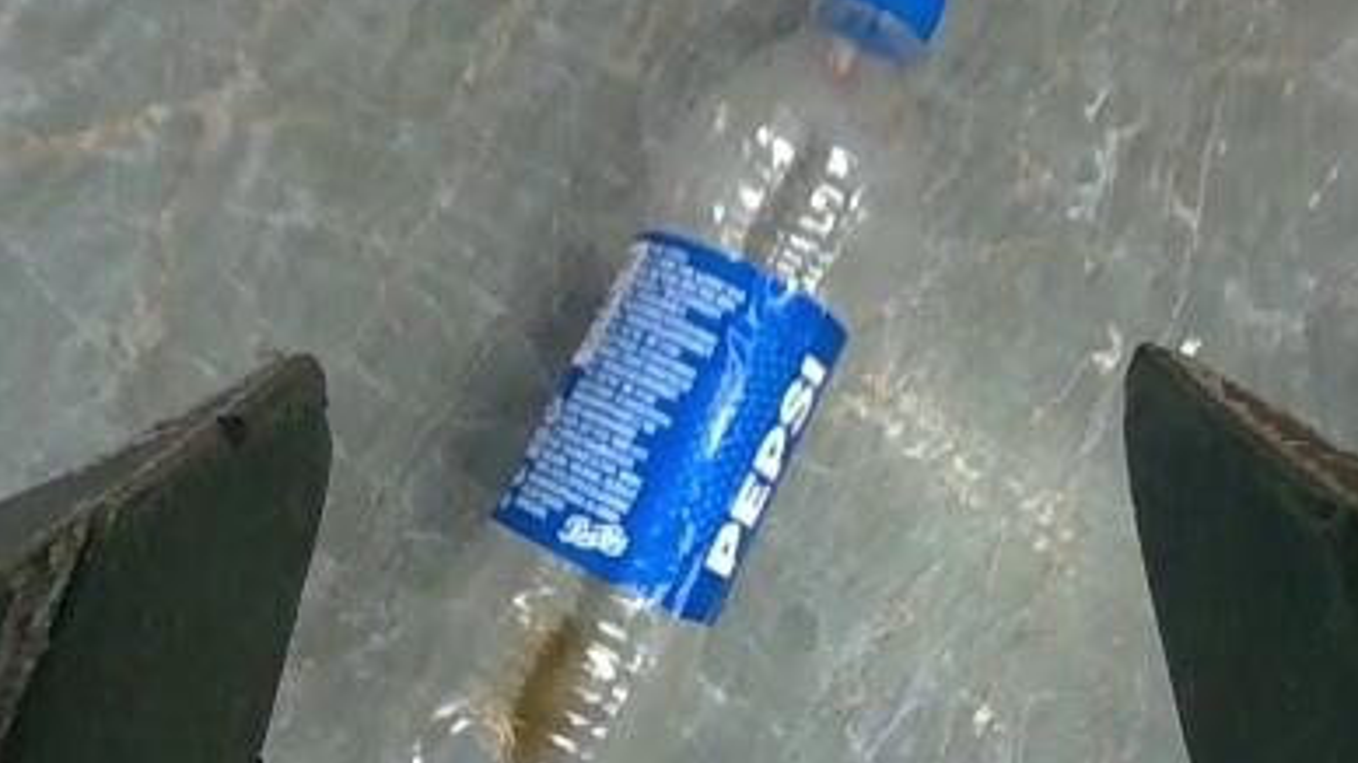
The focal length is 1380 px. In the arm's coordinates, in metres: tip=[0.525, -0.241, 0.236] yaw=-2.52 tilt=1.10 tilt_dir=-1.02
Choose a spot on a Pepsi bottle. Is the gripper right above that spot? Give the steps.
Pepsi bottle: pixel (687, 418)
Where the gripper would land: (631, 465)
Gap right in the picture: about 0.013 m
Gap up in the picture: about 0.011 m
Picture right, in the arm's axes = (cos(yaw), sin(yaw)) = (cos(-2.52), sin(-2.52)) = (-0.813, -0.582)
Picture up, in the arm's axes = (-sin(yaw), cos(yaw)) = (0.582, -0.813)
Move = gap right * picture right + gap up * picture up = 0.013 * (-0.813, -0.582) + 0.011 * (0.582, -0.813) = (-0.004, -0.017) m
Goal = tip + move = (0.525, -0.241) + (-0.004, -0.017) = (0.521, -0.258) m
Length of the move = sqrt((-0.004)^2 + (-0.017)^2) = 0.017 m
Lined up (within 0.02 m)? 0.017 < 0.02, so yes
